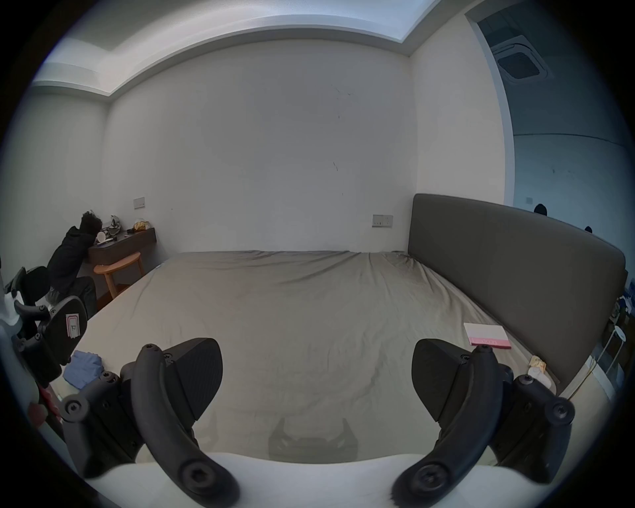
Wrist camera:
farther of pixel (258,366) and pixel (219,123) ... pixel (219,123)
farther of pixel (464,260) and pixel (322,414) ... pixel (464,260)
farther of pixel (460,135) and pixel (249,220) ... pixel (249,220)
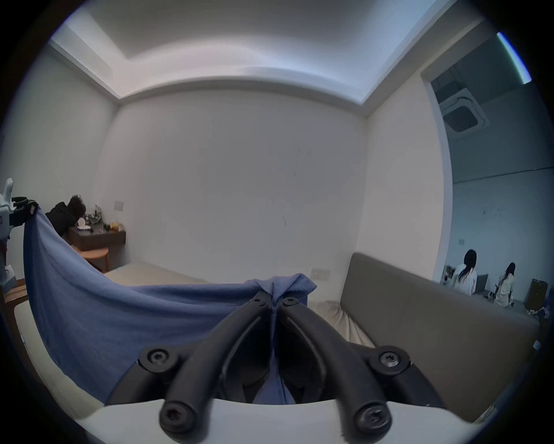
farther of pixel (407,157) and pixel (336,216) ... pixel (336,216)
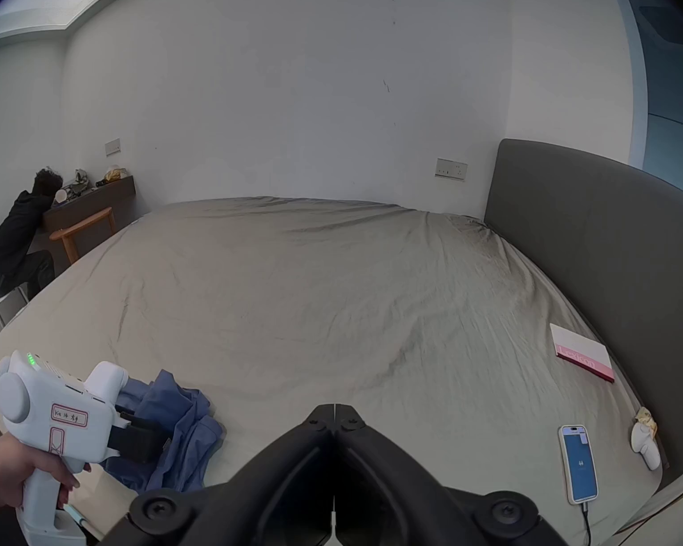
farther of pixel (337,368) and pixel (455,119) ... pixel (455,119)
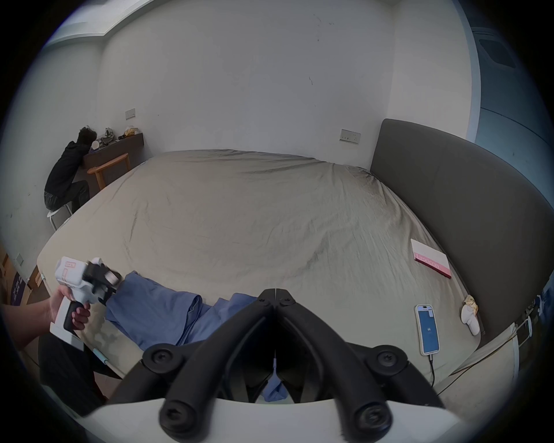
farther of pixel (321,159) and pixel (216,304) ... pixel (321,159)
